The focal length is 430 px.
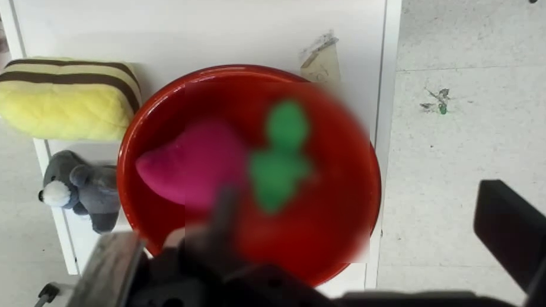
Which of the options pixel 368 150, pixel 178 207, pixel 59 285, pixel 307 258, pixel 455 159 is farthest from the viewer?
pixel 59 285

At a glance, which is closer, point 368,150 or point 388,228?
point 368,150

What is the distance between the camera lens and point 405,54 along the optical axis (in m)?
1.053

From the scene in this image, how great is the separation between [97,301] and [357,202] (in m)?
0.189

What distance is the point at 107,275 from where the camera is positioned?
0.331 ft

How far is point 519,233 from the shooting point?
0.132m

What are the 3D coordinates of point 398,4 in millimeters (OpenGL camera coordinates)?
(73, 87, -252)

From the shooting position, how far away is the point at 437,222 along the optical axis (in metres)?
1.239

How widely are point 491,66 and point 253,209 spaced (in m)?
0.951

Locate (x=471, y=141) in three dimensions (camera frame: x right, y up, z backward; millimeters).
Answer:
(520, 32, -1128)

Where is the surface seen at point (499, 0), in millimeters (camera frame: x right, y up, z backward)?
(516, 350, -981)

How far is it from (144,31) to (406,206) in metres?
1.080

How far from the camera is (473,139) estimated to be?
1126 mm

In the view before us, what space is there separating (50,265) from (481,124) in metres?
1.424

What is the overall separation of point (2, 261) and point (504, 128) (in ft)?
5.358

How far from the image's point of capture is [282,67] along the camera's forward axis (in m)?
0.276

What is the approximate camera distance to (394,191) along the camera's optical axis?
3.981 ft

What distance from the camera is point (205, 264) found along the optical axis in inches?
4.16

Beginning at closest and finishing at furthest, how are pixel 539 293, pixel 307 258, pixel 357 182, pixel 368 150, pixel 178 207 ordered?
pixel 539 293 → pixel 368 150 → pixel 357 182 → pixel 307 258 → pixel 178 207

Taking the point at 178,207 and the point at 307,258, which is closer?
the point at 307,258

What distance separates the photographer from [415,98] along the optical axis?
1.097 m

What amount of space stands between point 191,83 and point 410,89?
94.5 centimetres
